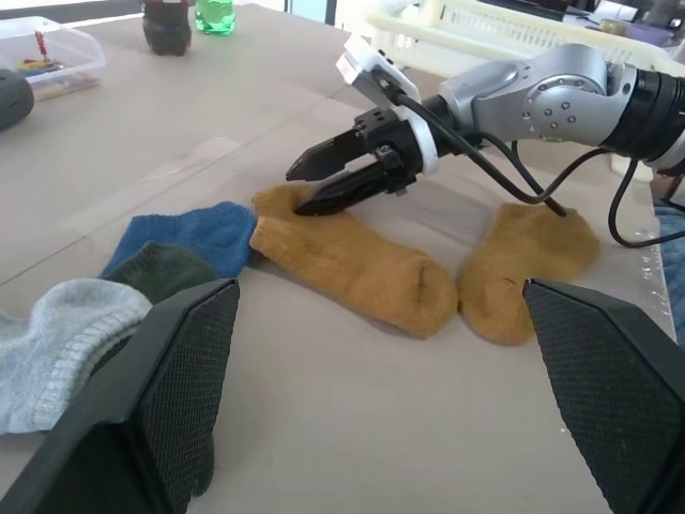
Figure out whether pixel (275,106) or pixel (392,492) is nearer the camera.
Pixel (392,492), I think.

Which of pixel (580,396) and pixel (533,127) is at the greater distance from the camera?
Pixel (533,127) is further.

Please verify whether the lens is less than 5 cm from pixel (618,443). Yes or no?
No

